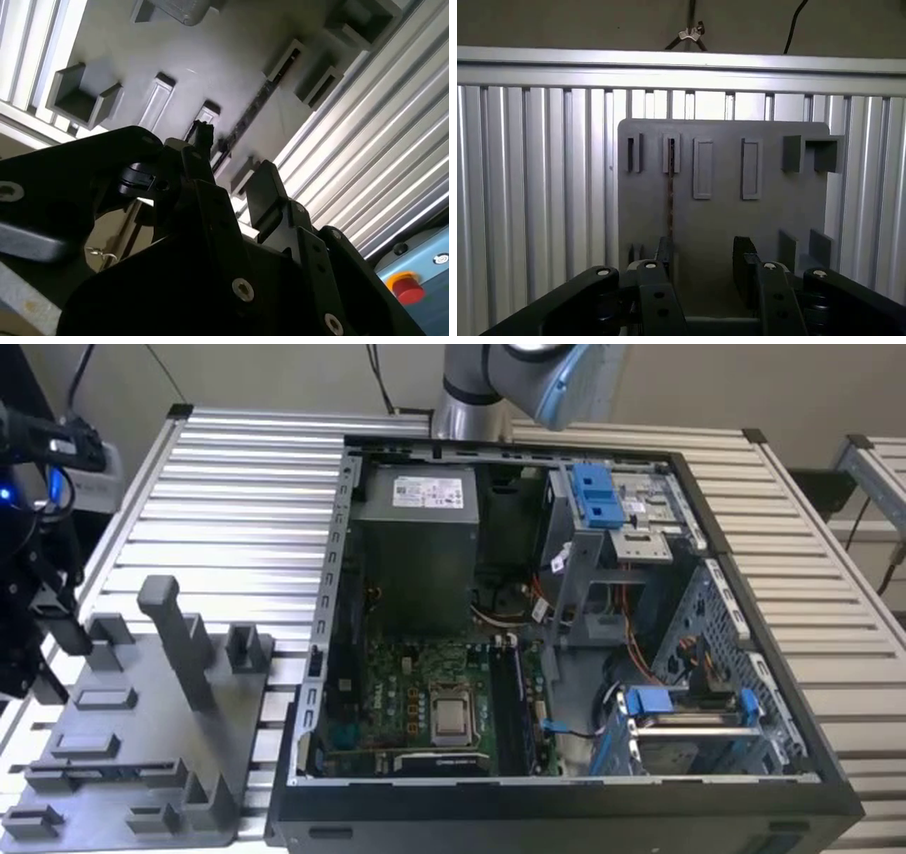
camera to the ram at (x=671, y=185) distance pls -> 266 millimeters.
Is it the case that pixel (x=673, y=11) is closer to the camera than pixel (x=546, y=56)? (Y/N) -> N.
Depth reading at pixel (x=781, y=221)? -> About 276 millimeters from the camera.
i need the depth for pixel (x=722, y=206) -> It's 272 millimeters away.
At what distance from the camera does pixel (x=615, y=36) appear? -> It's 1007 millimeters away.
